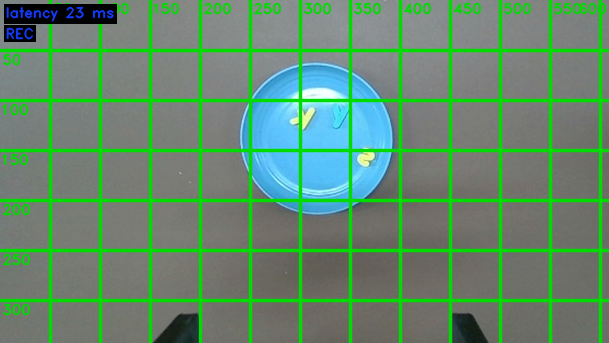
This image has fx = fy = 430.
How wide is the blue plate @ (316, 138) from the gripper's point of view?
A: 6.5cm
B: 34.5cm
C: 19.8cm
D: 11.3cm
C
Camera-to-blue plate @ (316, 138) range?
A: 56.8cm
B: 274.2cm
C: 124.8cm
A
